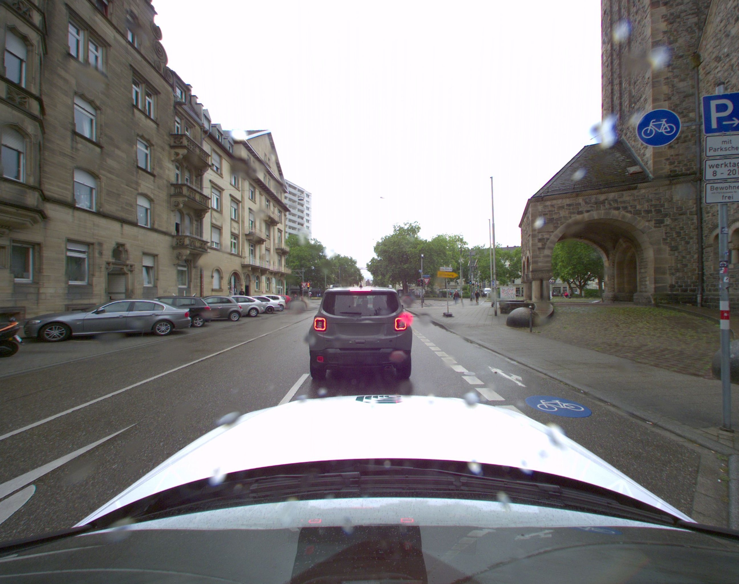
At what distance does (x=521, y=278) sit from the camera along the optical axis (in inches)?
874

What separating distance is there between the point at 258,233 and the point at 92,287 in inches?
792

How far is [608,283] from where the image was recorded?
19.8 m

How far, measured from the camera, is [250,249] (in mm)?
33588

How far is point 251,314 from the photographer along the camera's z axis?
64.0 ft

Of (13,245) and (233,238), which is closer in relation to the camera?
(13,245)

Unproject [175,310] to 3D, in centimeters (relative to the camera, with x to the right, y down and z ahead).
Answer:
(-809, 83, 1121)

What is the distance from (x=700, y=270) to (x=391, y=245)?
6113 cm

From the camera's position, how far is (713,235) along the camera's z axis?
1256cm

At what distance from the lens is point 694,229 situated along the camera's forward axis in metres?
13.4

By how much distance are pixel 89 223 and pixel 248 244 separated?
18.5 meters

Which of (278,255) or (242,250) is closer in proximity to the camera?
(242,250)

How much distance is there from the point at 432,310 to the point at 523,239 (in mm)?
8750

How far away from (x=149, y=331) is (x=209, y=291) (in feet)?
49.9

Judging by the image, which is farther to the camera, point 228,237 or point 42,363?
point 228,237

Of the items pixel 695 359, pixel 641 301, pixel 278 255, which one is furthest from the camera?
pixel 278 255

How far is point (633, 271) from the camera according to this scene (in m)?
17.7

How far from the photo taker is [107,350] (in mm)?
8173

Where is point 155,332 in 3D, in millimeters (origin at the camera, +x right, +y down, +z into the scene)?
(-8540, 1597, 10755)

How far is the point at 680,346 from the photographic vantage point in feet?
22.2

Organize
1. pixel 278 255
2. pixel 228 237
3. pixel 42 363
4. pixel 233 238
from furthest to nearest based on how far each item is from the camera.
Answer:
pixel 278 255 → pixel 233 238 → pixel 228 237 → pixel 42 363

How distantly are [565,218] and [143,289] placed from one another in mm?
25617

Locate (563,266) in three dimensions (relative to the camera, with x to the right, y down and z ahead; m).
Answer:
(39.72, -4.99, 58.21)
